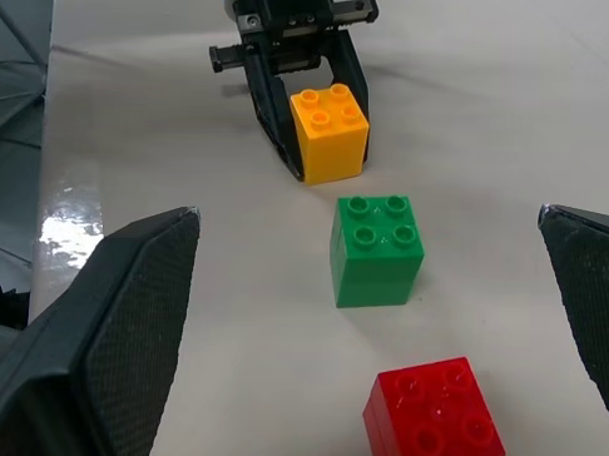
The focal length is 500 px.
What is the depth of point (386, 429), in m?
0.156
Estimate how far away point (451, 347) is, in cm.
20.6
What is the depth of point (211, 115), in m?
0.295
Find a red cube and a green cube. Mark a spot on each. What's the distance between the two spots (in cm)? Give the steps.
Red cube: pixel (427, 421), depth ≈ 15.1 cm
Green cube: pixel (375, 247), depth ≈ 19.5 cm
Offset in the image plane ≈ 4.9 cm
Depth offset = 19.5 − 15.1 = 4.4 cm
Distance = √(offset in the image plane² + depth offset²) = √(4.9² + 4.4²) = 6.6 cm
